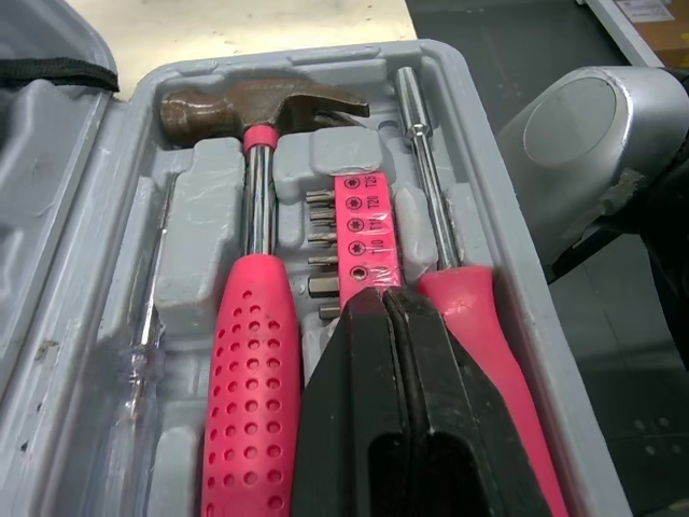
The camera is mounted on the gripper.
How far off is the bit holder located at [362, 232] from whoever took this picture?
[A] 5.6 cm [B] 11.5 cm
-> B
Distance of the pink-handled hammer located at [250, 324] from camera < 5 cm?
[A] Yes [B] No
-> B
Which is nearer to us in this shot, the spot at pixel [351, 176] or the screwdriver located at [474, 313]?
[A] the spot at pixel [351, 176] [B] the screwdriver located at [474, 313]
-> B
